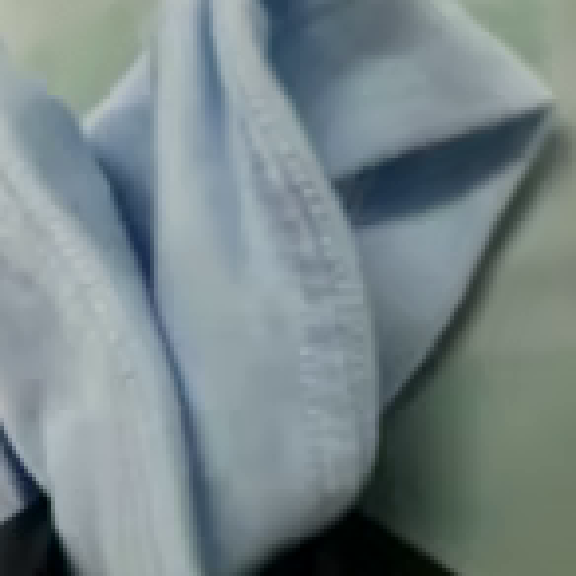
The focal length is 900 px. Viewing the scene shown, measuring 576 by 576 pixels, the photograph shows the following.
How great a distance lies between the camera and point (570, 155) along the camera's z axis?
0.122 m

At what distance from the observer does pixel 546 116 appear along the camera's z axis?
0.393ft

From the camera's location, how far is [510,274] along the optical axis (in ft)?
0.422

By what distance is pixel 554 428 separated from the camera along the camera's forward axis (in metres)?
0.134

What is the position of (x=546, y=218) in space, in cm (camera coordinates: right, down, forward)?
(3.4, -0.9, 12.5)

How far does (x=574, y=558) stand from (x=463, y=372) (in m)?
0.030

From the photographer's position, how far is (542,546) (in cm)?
13.7

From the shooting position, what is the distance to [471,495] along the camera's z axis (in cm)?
14.4

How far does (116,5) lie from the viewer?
170mm

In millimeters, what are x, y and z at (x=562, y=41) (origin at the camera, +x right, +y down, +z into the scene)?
(34, -30, 119)

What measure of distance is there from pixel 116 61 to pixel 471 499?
10.2 centimetres

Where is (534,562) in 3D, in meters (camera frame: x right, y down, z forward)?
(0.037, 0.041, 0.139)

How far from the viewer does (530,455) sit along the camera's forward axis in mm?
137

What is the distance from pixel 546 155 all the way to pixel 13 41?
121 mm

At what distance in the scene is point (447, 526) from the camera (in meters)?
0.143
